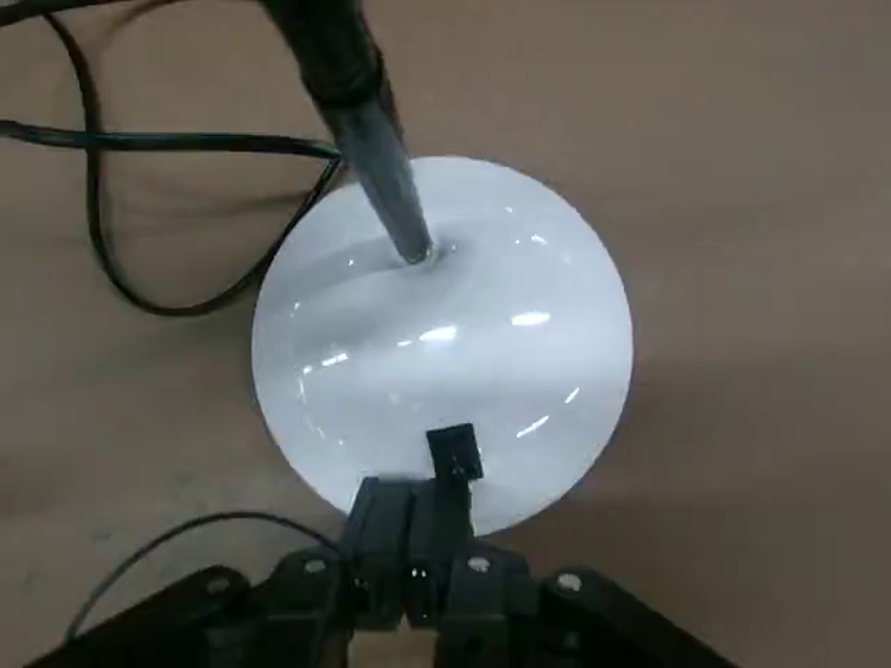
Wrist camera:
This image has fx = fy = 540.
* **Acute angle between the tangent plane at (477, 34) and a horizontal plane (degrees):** 0
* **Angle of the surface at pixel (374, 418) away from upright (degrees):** 87
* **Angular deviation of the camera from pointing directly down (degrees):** 5
